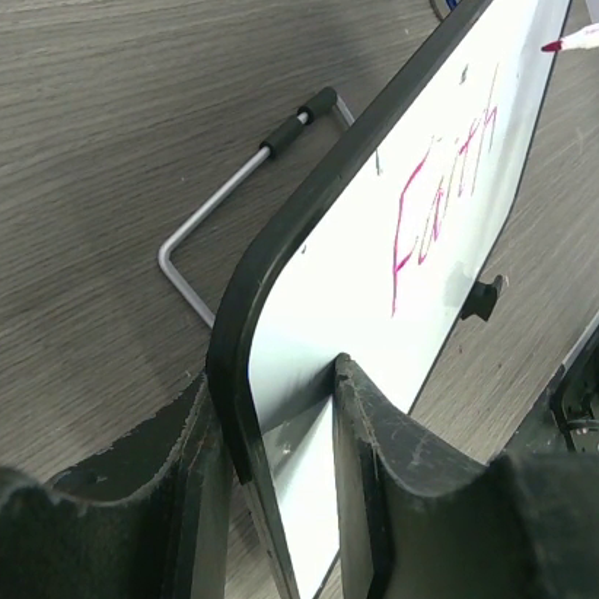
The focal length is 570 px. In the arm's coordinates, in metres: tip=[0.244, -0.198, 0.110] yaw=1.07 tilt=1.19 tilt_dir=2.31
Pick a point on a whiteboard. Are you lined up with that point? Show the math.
Whiteboard: at (366, 267)
Where the gripper would land if lowered vertically: (123, 384)
Offset right in the picture ≈ 0.005 m
Offset up in the picture ≈ 0.023 m
Picture right, in the arm's axes = (cos(yaw), sin(yaw)) = (cos(1.07), sin(1.07)) = (0.480, 0.877)
Picture up, in the arm's axes = (-sin(yaw), cos(yaw)) = (-0.877, 0.480)
Move = offset right * picture right + offset up * picture up = 0.005 * (0.480, 0.877) + 0.023 * (-0.877, 0.480) = (-0.018, 0.015) m
Target = tip + move = (0.244, -0.198) + (-0.018, 0.015) = (0.226, -0.183) m
Distance to move = sqrt((-0.018)^2 + 0.015^2) = 0.023 m
Lined up (within 0.02 m)? 0.023 >= 0.02, so no
